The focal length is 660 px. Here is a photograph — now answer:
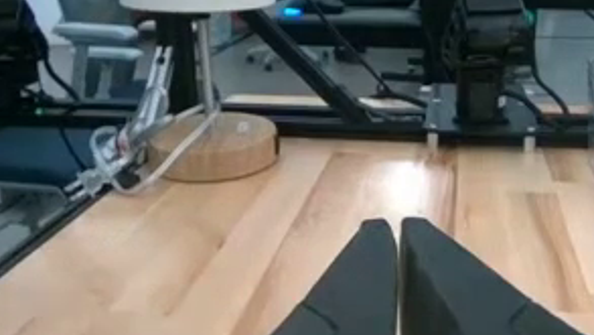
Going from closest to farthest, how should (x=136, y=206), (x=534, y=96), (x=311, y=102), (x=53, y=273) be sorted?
(x=53, y=273) < (x=136, y=206) < (x=534, y=96) < (x=311, y=102)

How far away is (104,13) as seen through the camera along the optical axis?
7.842ft

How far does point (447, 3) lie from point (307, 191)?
69.7cm

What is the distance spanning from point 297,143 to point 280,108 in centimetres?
8.0

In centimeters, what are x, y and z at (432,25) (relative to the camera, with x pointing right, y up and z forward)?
(25.8, 26.8, 121.8)

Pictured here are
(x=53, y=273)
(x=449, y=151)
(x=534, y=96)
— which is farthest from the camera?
(x=534, y=96)

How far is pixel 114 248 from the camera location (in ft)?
1.80

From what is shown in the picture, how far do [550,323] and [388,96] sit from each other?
0.87 m

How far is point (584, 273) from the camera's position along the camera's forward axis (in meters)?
0.47

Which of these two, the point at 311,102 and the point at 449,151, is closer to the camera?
the point at 449,151

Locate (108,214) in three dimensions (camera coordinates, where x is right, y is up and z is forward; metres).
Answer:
(-0.170, -0.041, 0.610)

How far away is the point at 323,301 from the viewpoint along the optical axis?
0.07 m

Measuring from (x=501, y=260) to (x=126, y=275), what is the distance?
0.928 feet

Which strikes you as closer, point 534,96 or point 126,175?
point 126,175

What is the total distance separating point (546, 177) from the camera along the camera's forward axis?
0.65 m

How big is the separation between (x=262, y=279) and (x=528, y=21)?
419mm

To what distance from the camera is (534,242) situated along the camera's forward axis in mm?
521

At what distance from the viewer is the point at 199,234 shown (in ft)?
1.85

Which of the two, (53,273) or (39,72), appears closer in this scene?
(53,273)

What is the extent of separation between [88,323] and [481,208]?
34.0cm

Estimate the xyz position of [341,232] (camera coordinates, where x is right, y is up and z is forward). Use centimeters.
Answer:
(3.8, -5.4, 55.6)

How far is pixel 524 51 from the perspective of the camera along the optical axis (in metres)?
0.71

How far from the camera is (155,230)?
0.57 m
